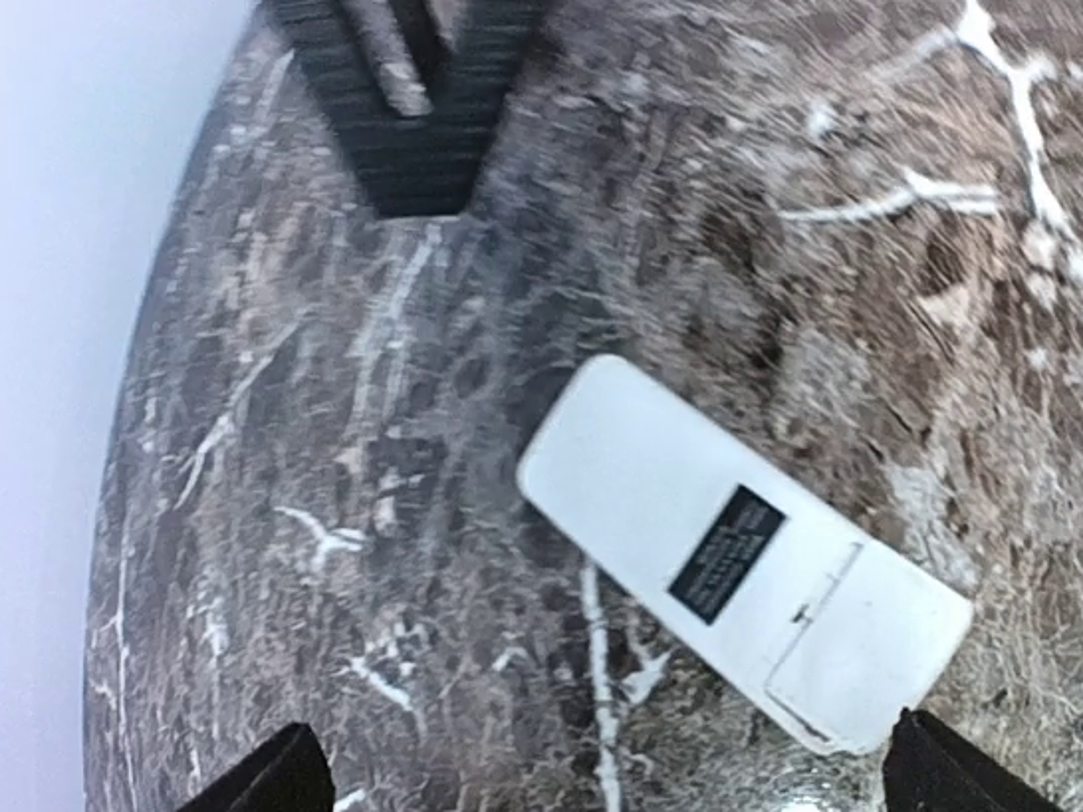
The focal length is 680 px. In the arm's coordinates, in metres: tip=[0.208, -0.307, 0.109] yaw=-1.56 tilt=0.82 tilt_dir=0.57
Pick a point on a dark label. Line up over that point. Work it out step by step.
Dark label: at (744, 525)
Going straight down, the gripper lands at: (768, 679)
Offset right in the picture ≈ -0.006 m
Offset up in the picture ≈ 0.041 m
Picture right, in the arm's axes = (cos(yaw), sin(yaw)) = (cos(-1.56), sin(-1.56)) = (0.011, -1.000)
Picture up, in the arm's axes = (-sin(yaw), cos(yaw)) = (1.000, 0.011)
Move = offset right × picture right + offset up × picture up = -0.006 × (0.011, -1.000) + 0.041 × (1.000, 0.011) = (0.041, 0.006) m
Target = tip + move = (0.208, -0.307) + (0.041, 0.006) = (0.249, -0.301) m
Distance to move = √(0.041² + 0.006²) = 0.041 m
Lined up already (within 0.02 m)? 0.041 ≥ 0.02, so no
